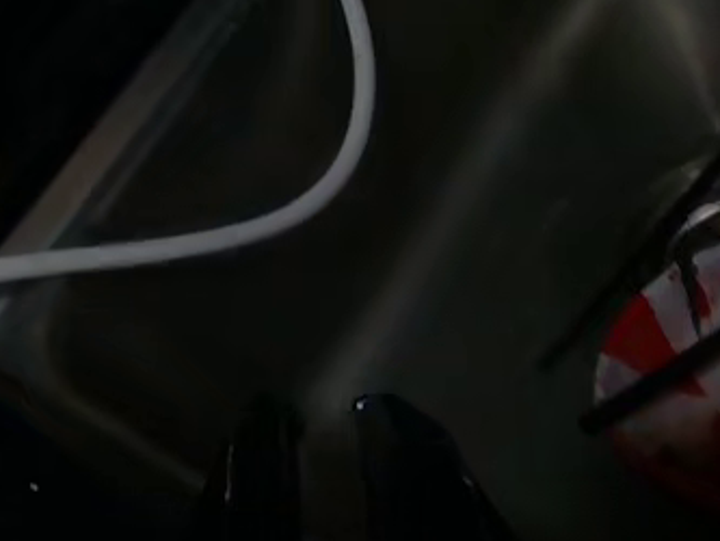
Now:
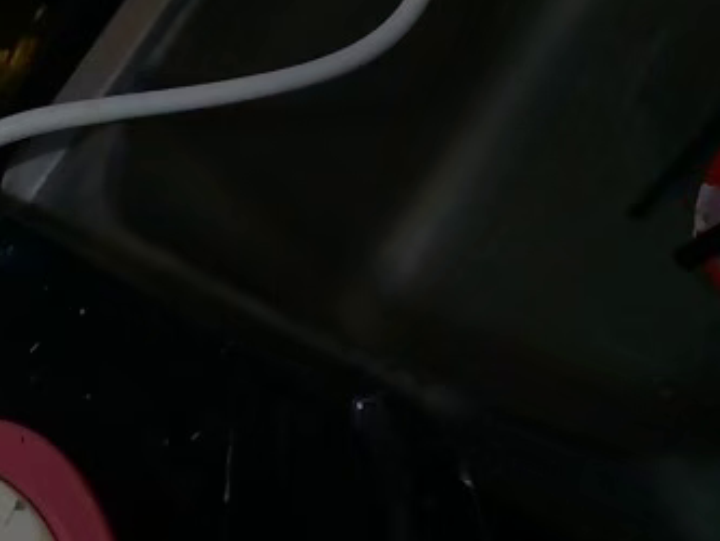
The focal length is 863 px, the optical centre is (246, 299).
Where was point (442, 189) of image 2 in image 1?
[365, 335]
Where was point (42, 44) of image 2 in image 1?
out of view
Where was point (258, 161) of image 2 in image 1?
[194, 311]
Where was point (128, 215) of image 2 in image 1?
[71, 370]
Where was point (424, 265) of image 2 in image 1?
[349, 407]
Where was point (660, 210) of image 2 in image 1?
[564, 365]
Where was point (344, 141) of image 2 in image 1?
[275, 291]
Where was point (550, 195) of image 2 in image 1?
[465, 345]
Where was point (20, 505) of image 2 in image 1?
out of view
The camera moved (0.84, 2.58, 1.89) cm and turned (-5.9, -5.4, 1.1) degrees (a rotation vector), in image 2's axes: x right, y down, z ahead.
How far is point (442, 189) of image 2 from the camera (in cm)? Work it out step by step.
Match in image 1: (365, 335)
Lens distortion: small
With the camera's turn undone = (365, 335) rotated by (5.9, 5.4, -1.1) degrees = (449, 243)
Shift in y = 243 - 189 = 54 px
Pixels from centre = 243 - 299 = -56 px
Depth = (focal length * move down - pixels from centre * move ahead) / shift = (863 * 2.58 - (-56) * 1.89) / 54 = (2226.54 - (-105.84)) / 54 = 2332.38 / 54 = 43.2 cm
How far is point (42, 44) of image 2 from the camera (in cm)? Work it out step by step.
Match in image 1: out of view, so can't triangulate
Estimated depth ~ 39.5 cm
